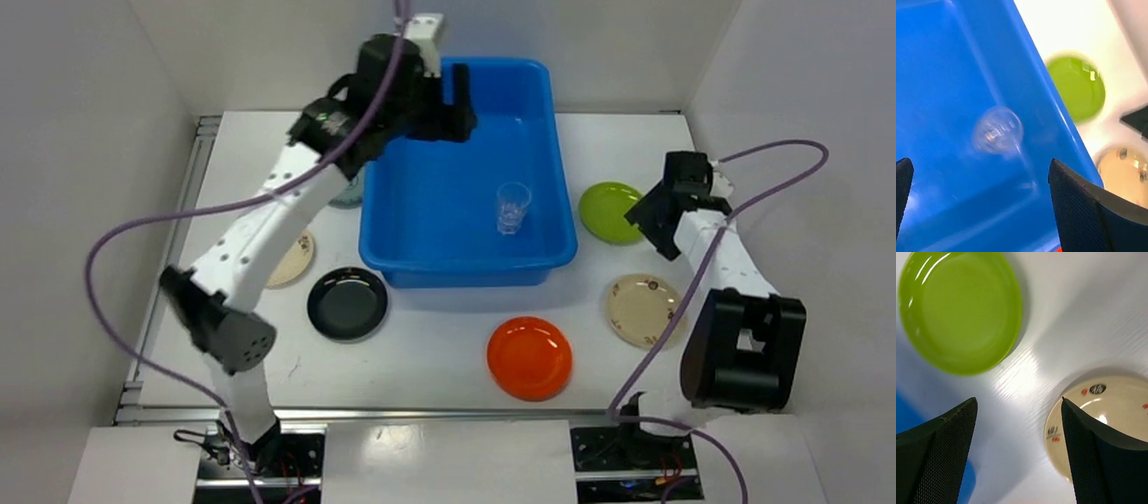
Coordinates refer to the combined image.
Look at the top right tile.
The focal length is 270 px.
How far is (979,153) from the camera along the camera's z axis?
48.9 cm

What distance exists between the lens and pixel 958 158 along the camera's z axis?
1.552 feet

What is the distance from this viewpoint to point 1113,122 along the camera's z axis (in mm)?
619

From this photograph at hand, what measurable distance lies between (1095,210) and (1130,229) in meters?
0.022

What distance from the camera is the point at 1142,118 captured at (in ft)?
1.478

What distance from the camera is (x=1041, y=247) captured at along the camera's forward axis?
34.7 cm

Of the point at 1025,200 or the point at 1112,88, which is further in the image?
the point at 1112,88

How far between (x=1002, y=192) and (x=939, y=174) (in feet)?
0.387

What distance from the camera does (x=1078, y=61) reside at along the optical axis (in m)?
0.605

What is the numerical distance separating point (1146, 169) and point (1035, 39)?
0.368 metres

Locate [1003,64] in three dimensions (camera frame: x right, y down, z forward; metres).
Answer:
(-0.033, -0.108, 0.481)

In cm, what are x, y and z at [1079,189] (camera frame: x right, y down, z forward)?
(2.0, 2.3, 10.1)

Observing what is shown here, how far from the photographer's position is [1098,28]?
66.5 cm

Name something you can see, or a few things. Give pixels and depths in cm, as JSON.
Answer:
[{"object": "cup", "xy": [997, 130], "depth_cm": 44.4}]

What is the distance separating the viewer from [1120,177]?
58.8 cm

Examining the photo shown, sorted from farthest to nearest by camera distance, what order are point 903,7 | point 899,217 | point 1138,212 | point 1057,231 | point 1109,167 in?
point 1109,167 > point 903,7 > point 1057,231 > point 899,217 > point 1138,212

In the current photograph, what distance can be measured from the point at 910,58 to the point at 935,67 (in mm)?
46

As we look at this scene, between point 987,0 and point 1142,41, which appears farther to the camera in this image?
point 1142,41
